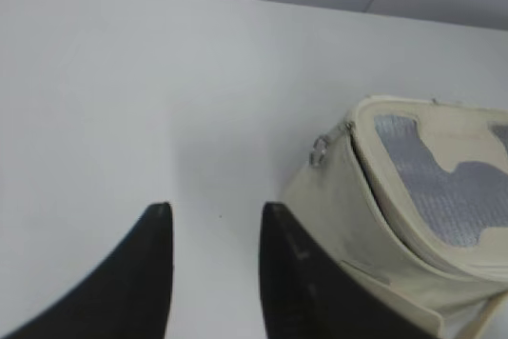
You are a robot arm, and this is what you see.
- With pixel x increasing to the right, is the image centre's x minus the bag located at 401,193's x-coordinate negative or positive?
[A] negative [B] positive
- A
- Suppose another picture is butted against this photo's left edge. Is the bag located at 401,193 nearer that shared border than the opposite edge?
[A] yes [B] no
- B
